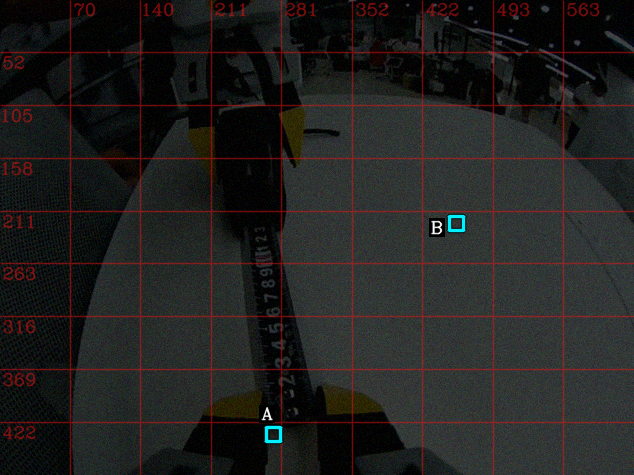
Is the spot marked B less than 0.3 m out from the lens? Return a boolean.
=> true
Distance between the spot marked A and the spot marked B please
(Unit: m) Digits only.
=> 0.22
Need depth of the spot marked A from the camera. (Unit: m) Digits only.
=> 0.10
